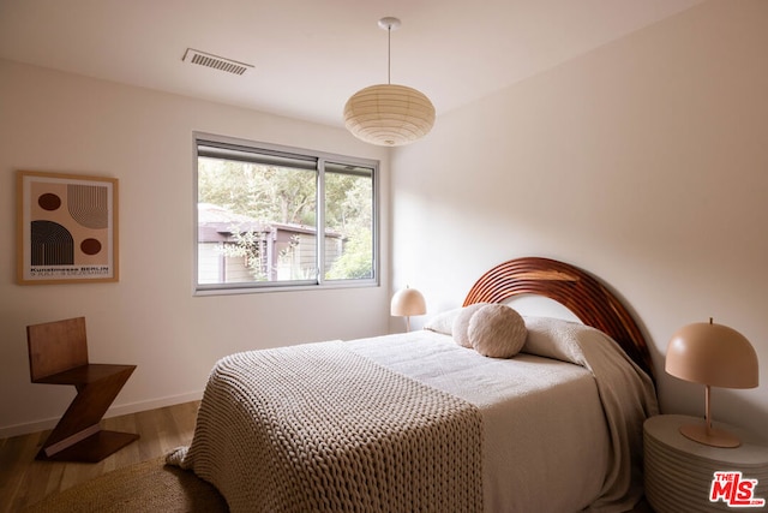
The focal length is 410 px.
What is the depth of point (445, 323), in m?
3.141
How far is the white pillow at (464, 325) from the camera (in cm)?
280.9
